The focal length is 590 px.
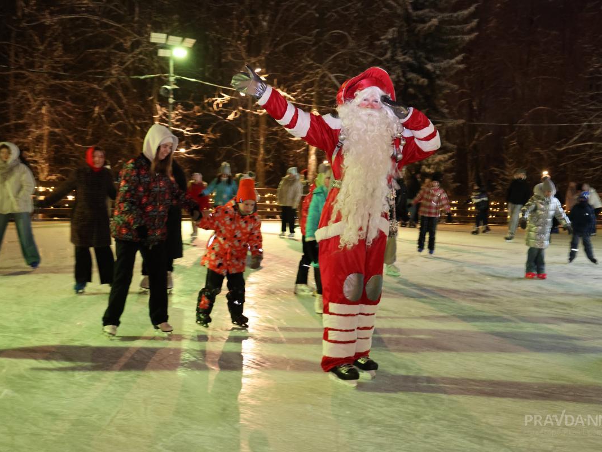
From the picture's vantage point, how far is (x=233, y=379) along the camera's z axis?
4.28m

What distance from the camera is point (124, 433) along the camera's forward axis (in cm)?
328

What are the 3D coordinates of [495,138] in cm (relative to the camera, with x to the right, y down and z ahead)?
(1301, -586, 3953)

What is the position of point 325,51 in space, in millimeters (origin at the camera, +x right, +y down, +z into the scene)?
(1100, -7920, 26815)

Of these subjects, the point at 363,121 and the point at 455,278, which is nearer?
the point at 363,121

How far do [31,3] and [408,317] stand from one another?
69.0 ft

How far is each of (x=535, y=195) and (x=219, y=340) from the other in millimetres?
6396

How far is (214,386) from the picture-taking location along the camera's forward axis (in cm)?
412

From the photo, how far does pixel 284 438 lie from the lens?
328cm

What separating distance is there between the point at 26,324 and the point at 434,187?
8.50 metres

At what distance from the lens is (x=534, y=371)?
15.5ft

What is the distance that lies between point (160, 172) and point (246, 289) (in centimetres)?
325

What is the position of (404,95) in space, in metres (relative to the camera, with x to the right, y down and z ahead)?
(4.81, -6.09, 27.56)

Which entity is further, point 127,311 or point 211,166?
point 211,166

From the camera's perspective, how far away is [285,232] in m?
17.4

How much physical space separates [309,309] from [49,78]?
64.7ft

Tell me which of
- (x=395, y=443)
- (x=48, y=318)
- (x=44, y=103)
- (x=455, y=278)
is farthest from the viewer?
(x=44, y=103)

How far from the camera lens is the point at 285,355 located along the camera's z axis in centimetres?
494

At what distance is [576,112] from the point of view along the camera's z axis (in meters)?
30.6

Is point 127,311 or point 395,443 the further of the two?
point 127,311

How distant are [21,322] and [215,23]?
21.8 m

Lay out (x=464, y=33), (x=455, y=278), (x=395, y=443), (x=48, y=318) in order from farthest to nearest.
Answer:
(x=464, y=33) → (x=455, y=278) → (x=48, y=318) → (x=395, y=443)

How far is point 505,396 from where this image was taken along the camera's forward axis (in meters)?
4.09
